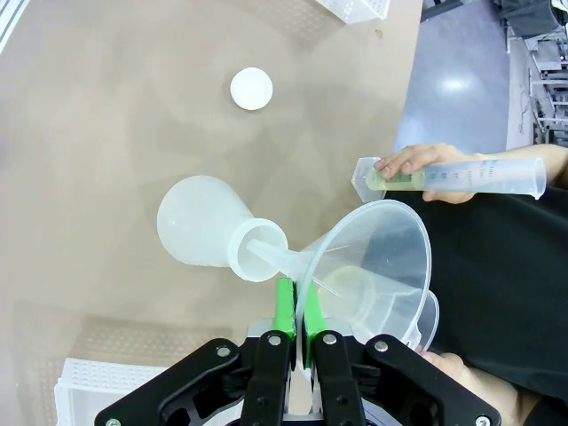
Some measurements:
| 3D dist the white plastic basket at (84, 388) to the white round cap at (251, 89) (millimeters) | 397 |
